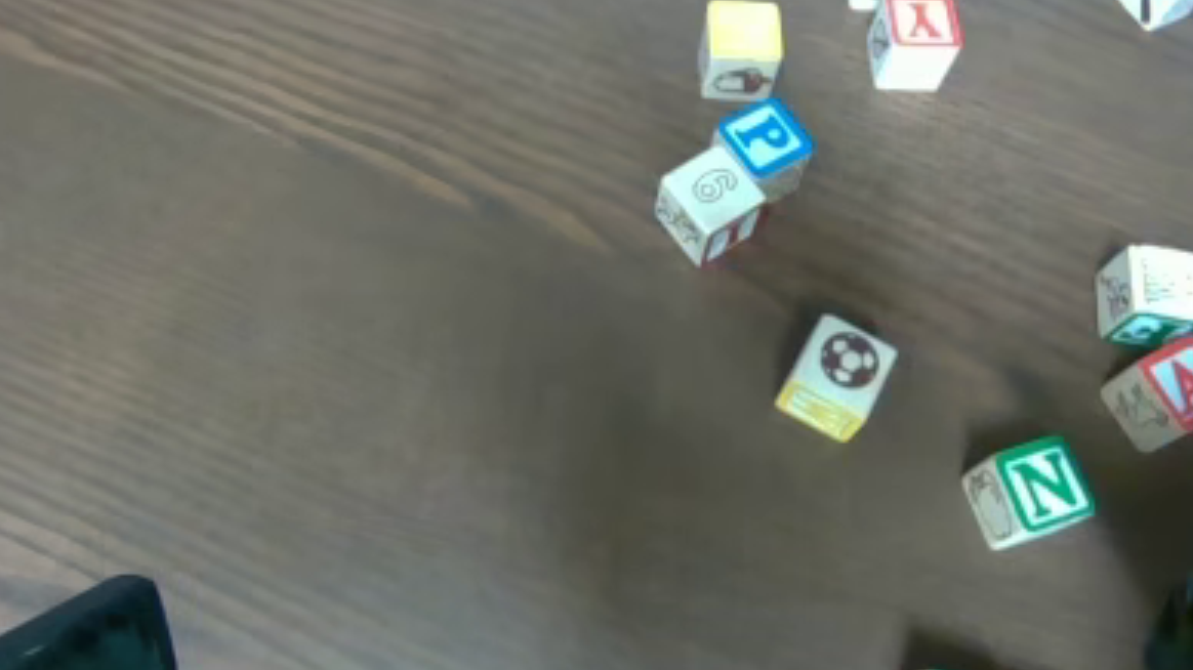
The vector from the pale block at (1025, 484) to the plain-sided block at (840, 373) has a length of 3 inches.
